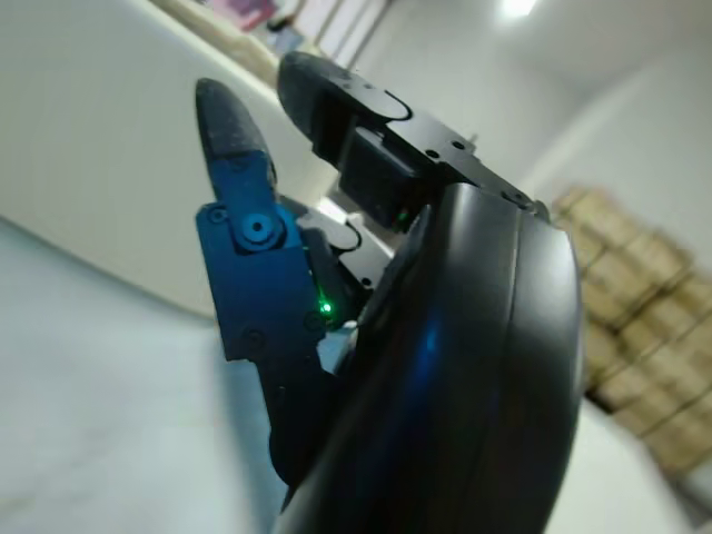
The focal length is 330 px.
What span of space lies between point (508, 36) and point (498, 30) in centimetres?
11.3

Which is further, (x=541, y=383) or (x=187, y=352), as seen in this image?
(x=187, y=352)

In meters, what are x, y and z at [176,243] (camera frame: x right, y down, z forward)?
(-0.110, -0.012, 0.219)

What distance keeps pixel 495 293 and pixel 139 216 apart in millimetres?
219

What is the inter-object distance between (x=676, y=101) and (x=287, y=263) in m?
3.665

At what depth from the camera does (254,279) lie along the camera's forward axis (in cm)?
7.2

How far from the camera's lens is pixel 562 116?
296.1 cm

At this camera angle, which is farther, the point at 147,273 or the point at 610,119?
the point at 610,119

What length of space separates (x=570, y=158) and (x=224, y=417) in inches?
138.01

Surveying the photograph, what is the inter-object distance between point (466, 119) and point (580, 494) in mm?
3535

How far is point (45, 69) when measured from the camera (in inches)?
6.49

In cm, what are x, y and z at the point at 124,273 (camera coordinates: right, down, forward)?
(-15.1, 0.8, 22.8)

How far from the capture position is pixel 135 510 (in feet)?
0.488

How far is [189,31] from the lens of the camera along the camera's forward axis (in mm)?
180

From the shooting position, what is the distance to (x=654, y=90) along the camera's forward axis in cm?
251.3

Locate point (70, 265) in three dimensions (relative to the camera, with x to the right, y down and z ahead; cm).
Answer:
(-18.1, 0.3, 21.9)

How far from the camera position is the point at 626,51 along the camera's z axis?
259.7cm

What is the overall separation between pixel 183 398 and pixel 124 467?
0.154 ft

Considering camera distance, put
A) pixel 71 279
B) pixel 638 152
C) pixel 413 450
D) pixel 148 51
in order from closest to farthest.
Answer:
pixel 413 450, pixel 148 51, pixel 71 279, pixel 638 152

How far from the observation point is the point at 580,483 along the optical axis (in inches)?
17.09

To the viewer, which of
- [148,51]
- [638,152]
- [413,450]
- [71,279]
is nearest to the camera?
[413,450]

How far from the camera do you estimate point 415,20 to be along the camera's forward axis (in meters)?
3.479

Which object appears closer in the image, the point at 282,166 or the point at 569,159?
the point at 282,166
